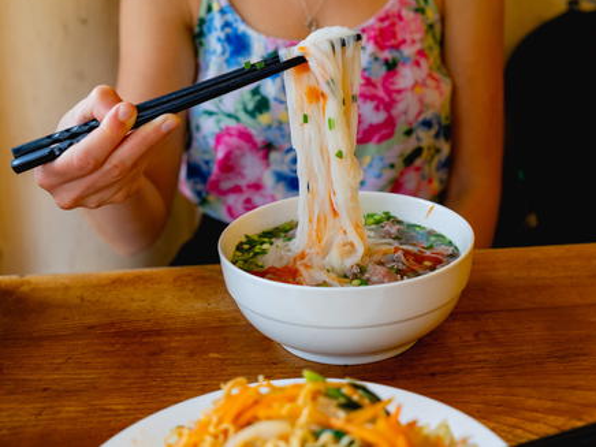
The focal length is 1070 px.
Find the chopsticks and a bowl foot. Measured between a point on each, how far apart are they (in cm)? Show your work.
Chopsticks: at (157, 107), depth ≈ 73.4 cm
Bowl foot: at (347, 357), depth ≈ 69.7 cm
Difference in the image plane ≈ 21.1 cm
Depth difference = 73.4 - 69.7 = 3.7 cm
Straight-line distance = sqrt(difference in the image plane^2 + depth difference^2) = sqrt(21.1^2 + 3.7^2) = 21.4 cm
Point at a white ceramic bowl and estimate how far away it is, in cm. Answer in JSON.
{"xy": [350, 306], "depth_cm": 65.8}
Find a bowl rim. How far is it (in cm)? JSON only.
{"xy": [353, 287], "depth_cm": 65.1}
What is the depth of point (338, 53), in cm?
78.3
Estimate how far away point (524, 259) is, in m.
0.84
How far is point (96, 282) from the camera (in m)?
0.82
